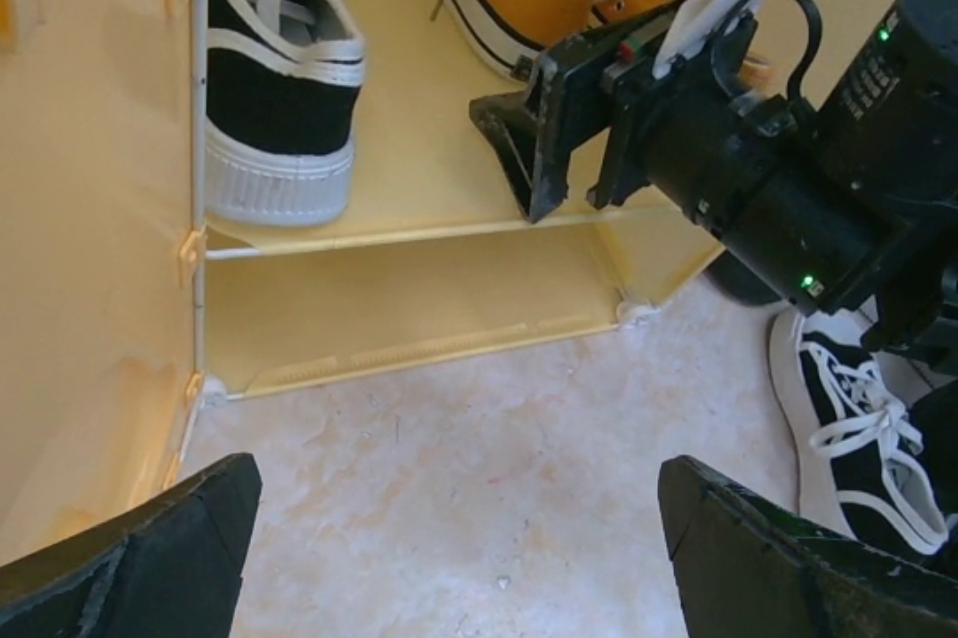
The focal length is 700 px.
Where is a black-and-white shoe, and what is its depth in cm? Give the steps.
Pixel: (866, 489)
Opposite edges: (798, 449), (907, 419)
Apparent size = sqrt((907 - 798)^2 + (449 - 419)^2) = 113 px
Physical size ≈ 8.6 cm
Distance = focal length * physical size / apparent size = 700 * 8.6 / 113 = 53.3 cm
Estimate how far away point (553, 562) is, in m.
0.457
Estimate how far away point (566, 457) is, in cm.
49.6
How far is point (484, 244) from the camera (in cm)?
55.8
